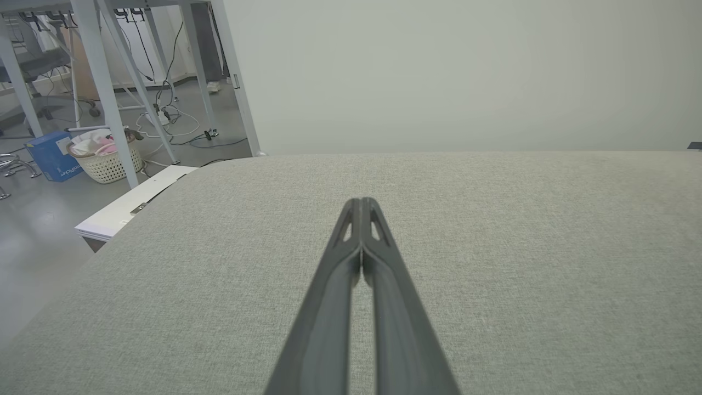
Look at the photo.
[request] Compute the depth of the spot at pixel column 582, row 207 in camera coordinates.
[reply] 30.9 cm
[request] How much greater is the camera distance to the spot at pixel column 250, row 21 than to the spot at pixel column 72, row 282?
[reply] 30.4 cm
[request] Is the spot at pixel column 130, row 236 farther from the camera than the spot at pixel column 191, row 101, or is it the other way around?
[reply] the spot at pixel column 191, row 101
[request] Which sits closer to the camera, the spot at pixel column 51, row 128 or the spot at pixel column 453, row 255, in this frame?
[reply] the spot at pixel column 453, row 255
[request] I want to know how far the spot at pixel column 51, row 128 is from the spot at pixel column 72, row 282.
[reply] 266.9 cm
[request] Now find how far the spot at pixel column 453, row 255 is from the spot at pixel column 191, row 101.
[reply] 260.5 cm
